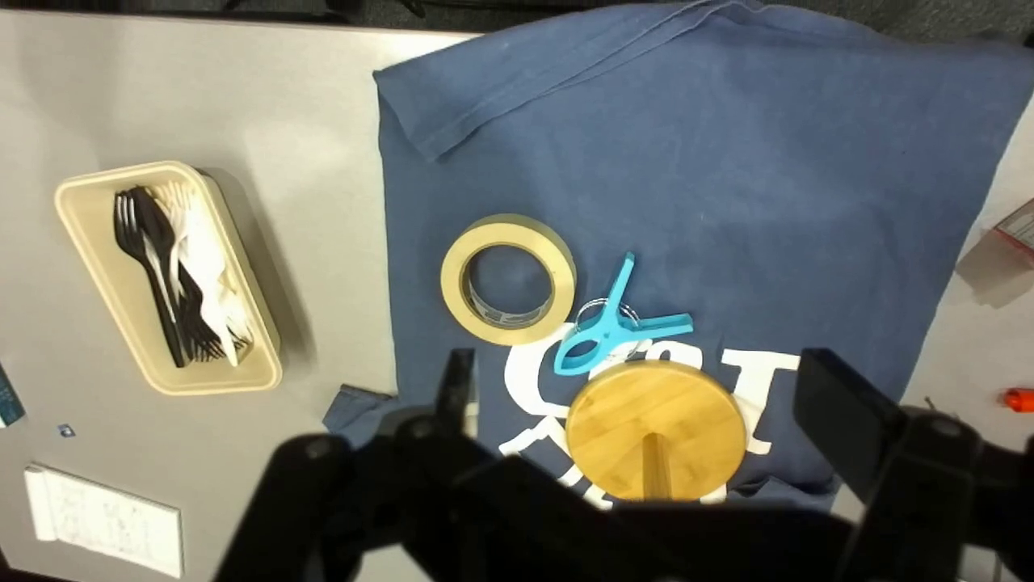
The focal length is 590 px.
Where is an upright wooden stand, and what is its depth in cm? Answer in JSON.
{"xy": [656, 429], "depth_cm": 54.9}
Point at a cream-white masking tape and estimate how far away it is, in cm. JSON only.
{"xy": [454, 279], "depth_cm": 50.4}
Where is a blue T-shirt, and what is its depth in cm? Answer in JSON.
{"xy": [727, 178], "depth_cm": 44.7}
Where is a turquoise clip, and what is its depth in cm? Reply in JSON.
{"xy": [608, 328], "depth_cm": 49.3}
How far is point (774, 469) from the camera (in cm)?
55.3
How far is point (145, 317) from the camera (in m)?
0.58
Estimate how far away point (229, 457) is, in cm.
69.0
